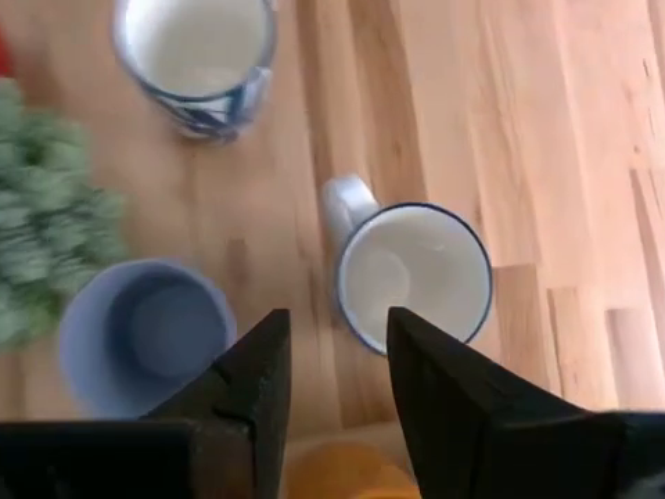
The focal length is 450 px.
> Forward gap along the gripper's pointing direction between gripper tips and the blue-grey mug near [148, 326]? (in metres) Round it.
approx. 0.19 m
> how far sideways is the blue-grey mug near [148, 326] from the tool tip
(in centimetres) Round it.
left by 12 cm
